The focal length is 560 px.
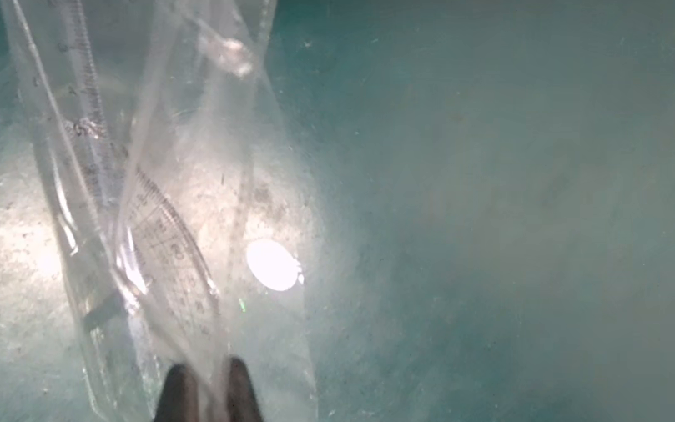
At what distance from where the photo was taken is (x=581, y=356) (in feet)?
1.019

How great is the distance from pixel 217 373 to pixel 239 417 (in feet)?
0.060

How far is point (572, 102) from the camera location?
0.230 m

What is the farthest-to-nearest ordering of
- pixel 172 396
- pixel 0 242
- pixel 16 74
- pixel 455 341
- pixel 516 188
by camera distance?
pixel 455 341 → pixel 516 188 → pixel 0 242 → pixel 16 74 → pixel 172 396

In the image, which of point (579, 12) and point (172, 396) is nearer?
point (172, 396)

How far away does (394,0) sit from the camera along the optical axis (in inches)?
6.83

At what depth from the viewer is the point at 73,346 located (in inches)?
7.02

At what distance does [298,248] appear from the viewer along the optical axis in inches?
7.97

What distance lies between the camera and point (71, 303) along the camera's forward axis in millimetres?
170

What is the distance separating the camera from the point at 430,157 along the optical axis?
0.692ft

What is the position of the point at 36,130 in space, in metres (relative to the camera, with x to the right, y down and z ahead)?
(-0.081, -0.019, 0.138)

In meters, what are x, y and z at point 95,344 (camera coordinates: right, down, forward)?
(-0.079, 0.041, 0.181)

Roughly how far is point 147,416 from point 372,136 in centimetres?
11.9

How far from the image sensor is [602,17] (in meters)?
0.217

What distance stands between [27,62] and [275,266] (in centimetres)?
10.6

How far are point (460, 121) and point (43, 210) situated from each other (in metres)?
0.142

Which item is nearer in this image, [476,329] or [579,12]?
[579,12]

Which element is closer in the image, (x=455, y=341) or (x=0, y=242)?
(x=0, y=242)

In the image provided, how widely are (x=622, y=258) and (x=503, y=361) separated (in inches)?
2.62

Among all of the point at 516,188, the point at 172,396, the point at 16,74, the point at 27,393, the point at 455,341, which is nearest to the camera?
the point at 172,396

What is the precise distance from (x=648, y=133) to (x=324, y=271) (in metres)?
0.143

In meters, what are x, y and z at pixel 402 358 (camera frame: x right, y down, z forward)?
(0.022, 0.053, 0.255)

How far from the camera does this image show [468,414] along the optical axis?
0.293m
